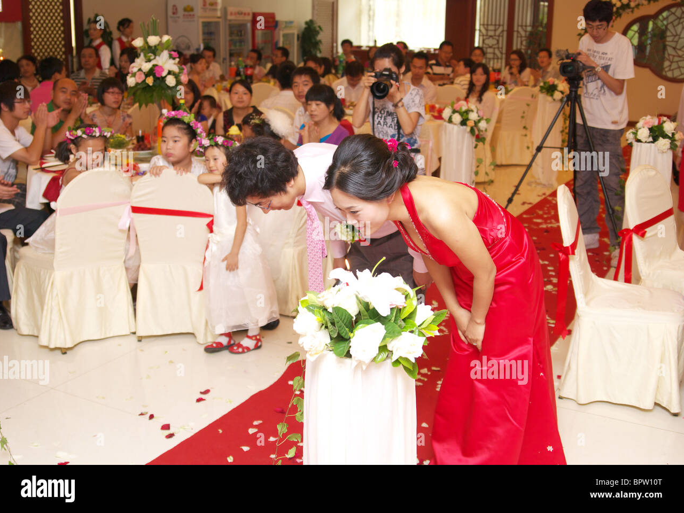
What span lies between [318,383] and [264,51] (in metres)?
12.9

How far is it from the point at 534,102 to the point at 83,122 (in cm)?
534

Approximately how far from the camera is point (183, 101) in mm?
4616

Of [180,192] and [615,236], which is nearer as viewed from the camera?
[180,192]

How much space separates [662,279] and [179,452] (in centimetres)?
238

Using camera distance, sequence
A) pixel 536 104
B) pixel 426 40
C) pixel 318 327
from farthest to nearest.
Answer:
pixel 426 40, pixel 536 104, pixel 318 327

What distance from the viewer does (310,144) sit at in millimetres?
2605

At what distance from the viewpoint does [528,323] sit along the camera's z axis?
214 centimetres

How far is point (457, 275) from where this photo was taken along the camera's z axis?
218 centimetres

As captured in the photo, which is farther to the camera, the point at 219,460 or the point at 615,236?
the point at 615,236

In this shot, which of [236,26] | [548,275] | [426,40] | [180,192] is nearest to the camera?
[180,192]

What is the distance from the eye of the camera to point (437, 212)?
186cm

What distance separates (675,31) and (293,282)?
395 inches

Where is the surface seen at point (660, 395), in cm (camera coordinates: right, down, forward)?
(135, 59, 285)

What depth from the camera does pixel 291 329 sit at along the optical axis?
3793 millimetres

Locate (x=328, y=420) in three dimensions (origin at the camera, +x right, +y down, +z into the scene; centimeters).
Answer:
(-4, 44, 182)

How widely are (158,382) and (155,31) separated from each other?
2680mm

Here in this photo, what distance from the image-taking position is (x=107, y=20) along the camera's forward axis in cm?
1099

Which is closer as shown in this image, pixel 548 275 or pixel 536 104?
pixel 548 275

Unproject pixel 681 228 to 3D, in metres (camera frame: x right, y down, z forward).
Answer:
(2.45, -0.20, 4.85)

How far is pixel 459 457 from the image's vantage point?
88.5 inches

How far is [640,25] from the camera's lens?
1129 centimetres

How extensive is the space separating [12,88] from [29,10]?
6149 millimetres
